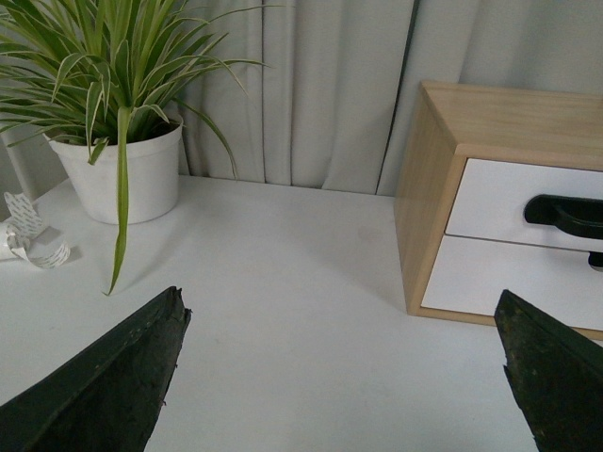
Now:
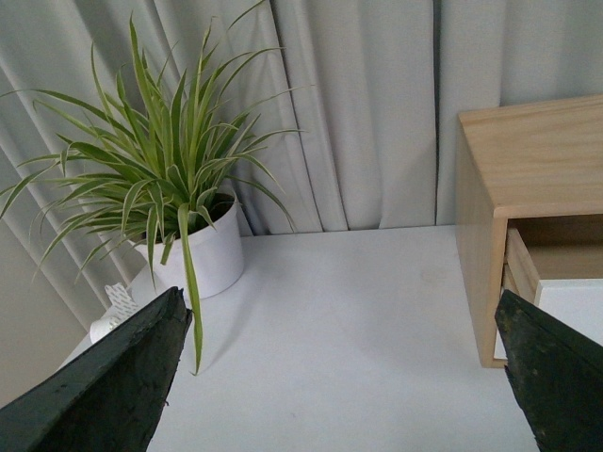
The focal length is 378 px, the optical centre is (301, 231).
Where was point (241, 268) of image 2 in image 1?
[174, 201]
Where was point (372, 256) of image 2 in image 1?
[313, 211]
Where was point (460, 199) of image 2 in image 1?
[407, 164]
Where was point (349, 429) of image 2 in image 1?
[274, 358]
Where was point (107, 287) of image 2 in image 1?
[8, 195]
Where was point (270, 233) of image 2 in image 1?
[209, 175]
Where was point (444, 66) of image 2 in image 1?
[417, 30]
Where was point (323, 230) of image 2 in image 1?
[265, 181]
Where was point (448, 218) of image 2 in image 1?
[388, 190]
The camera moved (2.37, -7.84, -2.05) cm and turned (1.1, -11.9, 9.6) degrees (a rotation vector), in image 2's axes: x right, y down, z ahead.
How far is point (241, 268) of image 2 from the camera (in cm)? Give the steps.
In image 1: (174, 201)
Lens distortion: small
Corrected for the turn = (174, 201) rotated by (-1.1, 11.9, -9.6) degrees = (254, 224)
Parallax in y = 224 - 268 = -44 px
Pixels from centre = 224 - 231 = -7 px
Depth = (focal length * move down - pixels from centre * move ahead) / parallax = (378 * (-7.84) - (-7) * (-2.05)) / (-44) = (-2963.52 - 14.35) / (-44) = -2977.87 / (-44) = 67.7 cm
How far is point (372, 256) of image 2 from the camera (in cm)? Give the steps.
In image 1: (313, 211)
Lens distortion: small
Corrected for the turn = (313, 211) rotated by (-1.1, 11.9, -9.6) degrees = (390, 209)
Parallax in y = 209 - 256 = -47 px
Pixels from centre = 209 - 231 = -22 px
Depth = (focal length * move down - pixels from centre * move ahead) / parallax = (378 * (-7.84) - (-22) * (-2.05)) / (-47) = (-2963.52 - 45.1) / (-47) = -3008.62 / (-47) = 64.0 cm
